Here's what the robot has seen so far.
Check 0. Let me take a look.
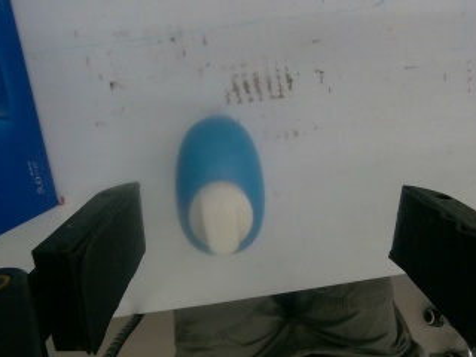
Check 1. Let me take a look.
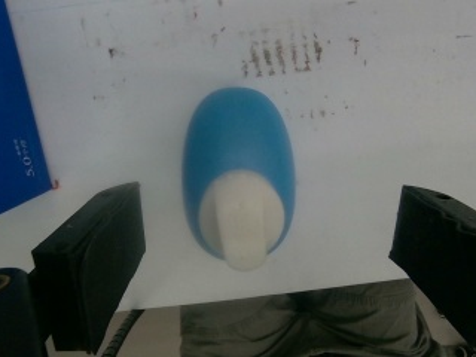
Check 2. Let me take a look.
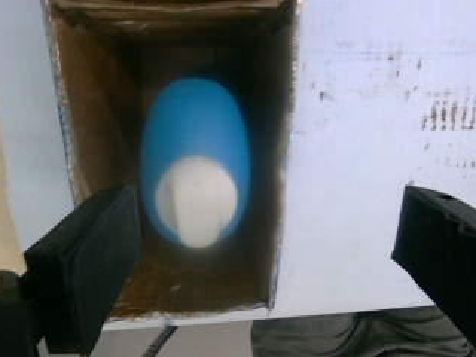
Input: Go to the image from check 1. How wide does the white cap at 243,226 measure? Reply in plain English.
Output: 0.031m or so.
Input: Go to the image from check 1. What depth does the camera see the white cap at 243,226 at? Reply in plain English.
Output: 0.115m, roughly.
